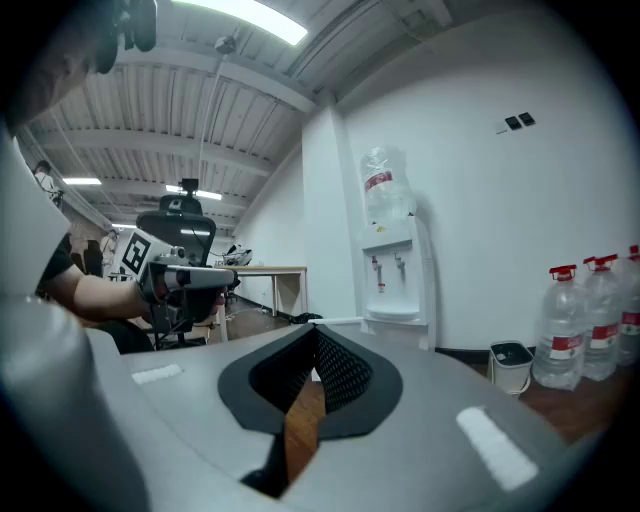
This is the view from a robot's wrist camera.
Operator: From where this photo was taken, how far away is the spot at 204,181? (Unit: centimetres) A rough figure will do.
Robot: 296 cm.
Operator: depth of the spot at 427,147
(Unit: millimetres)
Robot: 805 mm.
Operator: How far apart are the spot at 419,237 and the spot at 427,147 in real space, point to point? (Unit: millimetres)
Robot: 836 mm.
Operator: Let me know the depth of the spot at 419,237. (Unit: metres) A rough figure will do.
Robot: 0.54 m.
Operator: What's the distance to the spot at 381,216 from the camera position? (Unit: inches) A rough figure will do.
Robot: 28 in.
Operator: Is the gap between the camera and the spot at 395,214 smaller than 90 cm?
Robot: Yes.
